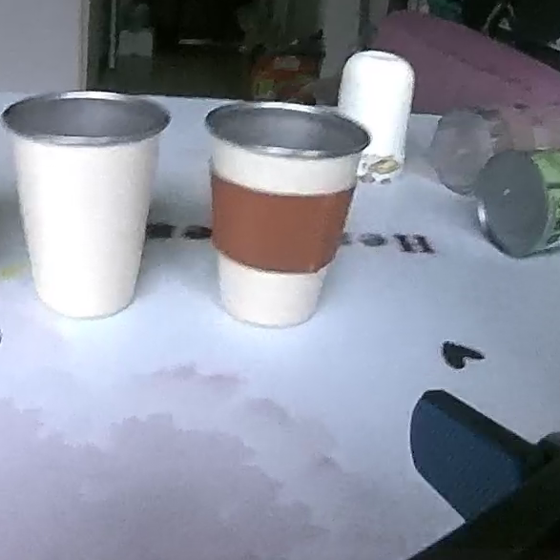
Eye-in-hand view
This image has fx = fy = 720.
**Question:** If the camera were centred on the green cup located at (547, 198) and should pan to centre the banded cup located at (285, 211), which pan direction would be an error, right or left?
**Answer:** Right.

**Question:** To carry the green cup located at (547, 198) over to the banded cup located at (285, 211), should the arm head toward the right side of the frame?
**Answer:** No.

**Question:** For a grab at the centre of this view, which way would the grab be too far relative to the white cup located at (87, 203), right or left?
**Answer:** Right.

**Question:** To back away from the white cup located at (87, 203), should the gripper move toward the left or right side of the image?
**Answer:** Right.

